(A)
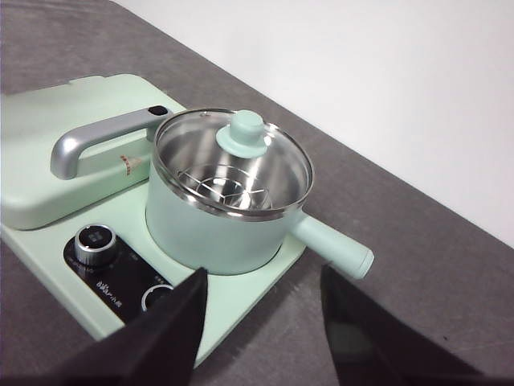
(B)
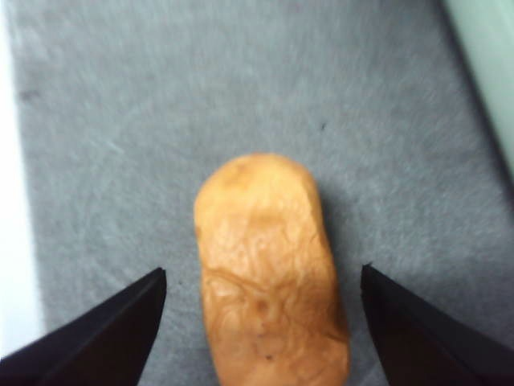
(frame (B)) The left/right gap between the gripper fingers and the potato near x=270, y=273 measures 0.001 meters to the right.
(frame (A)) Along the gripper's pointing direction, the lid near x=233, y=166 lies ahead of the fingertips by 0.286 meters.
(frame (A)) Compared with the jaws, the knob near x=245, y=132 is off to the left.
